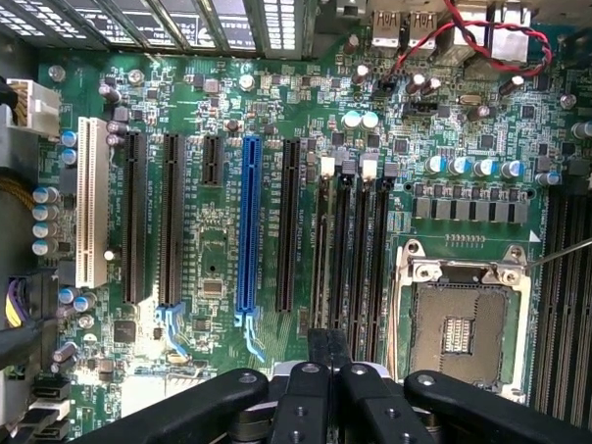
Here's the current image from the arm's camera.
> The CPU socket @ (463, 330) — depth in inches? Number only.
8.2
> Let me know the depth of the spot at (200, 179). Give it in inches. Number only.
8.1
> How long would a straight line from the spot at (83, 120) to the CPU socket @ (463, 330) be in inches? Number only.
8.8
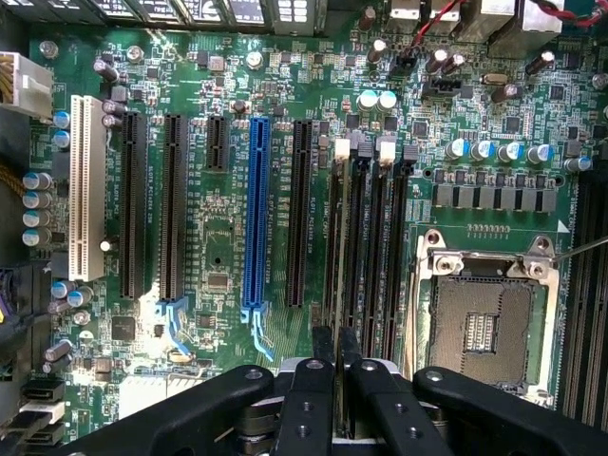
> The spot at (182, 357) — depth in inches? Number only.
7.4
> Let me know the depth of the open processor socket @ (484, 322). Give it in inches. Number only.
7.5
> How long would a straight line from the open processor socket @ (484, 322) to the white latch @ (343, 146) be in inches? Number only.
4.5
